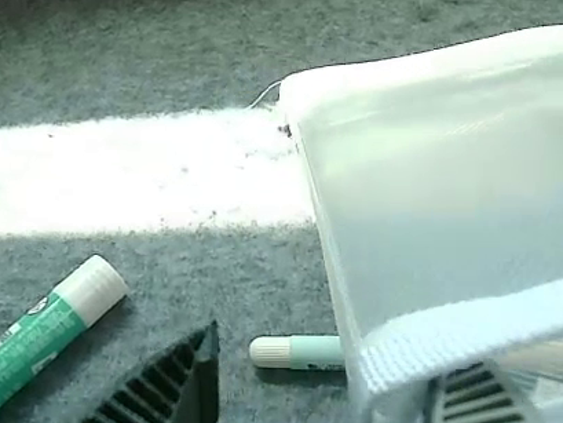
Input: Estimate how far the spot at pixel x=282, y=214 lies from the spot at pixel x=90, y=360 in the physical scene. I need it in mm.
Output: 97 mm
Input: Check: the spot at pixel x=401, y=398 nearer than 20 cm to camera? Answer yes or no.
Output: Yes
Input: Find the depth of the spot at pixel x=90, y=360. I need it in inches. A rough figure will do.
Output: 9 in
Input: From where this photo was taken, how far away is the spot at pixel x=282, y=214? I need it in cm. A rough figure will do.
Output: 26 cm
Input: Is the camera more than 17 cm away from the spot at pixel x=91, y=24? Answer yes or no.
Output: Yes
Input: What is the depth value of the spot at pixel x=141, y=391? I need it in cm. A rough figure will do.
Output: 11 cm
